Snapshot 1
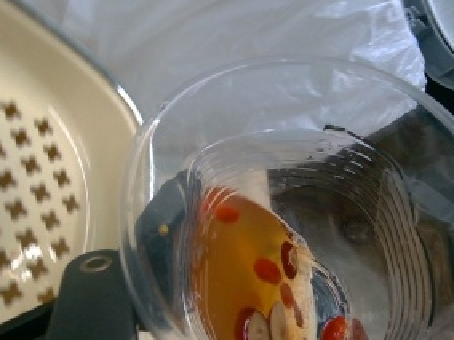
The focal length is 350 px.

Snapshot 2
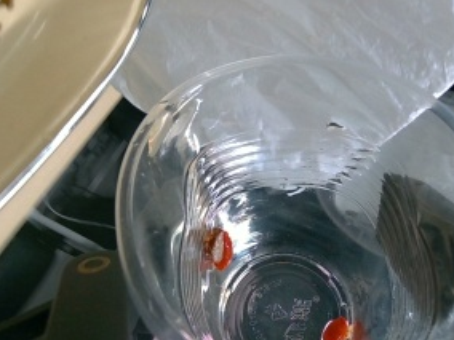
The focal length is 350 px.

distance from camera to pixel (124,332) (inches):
2.3
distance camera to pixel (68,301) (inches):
2.6
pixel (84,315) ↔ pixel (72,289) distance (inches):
0.3
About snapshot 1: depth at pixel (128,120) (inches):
6.1
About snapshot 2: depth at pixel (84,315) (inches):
2.4
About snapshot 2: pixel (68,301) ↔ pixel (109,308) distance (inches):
0.3
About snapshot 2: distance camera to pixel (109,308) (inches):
2.5
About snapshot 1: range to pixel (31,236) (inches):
5.2
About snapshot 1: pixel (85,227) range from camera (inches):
5.9
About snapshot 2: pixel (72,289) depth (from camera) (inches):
2.7
